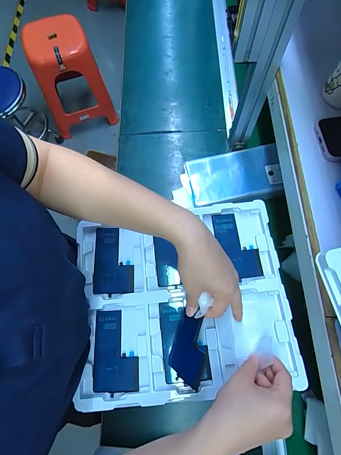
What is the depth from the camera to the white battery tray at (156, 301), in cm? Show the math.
Edge pixels: (80, 381), (308, 381)
Physical span across the line of sight ≈ 35.4 cm
Apparent span = 308 - 80 = 228 px
Focal length ≈ 250 px
Depth = focal length · physical span / apparent span = 250 · 35.4 / 228 = 38.8 cm
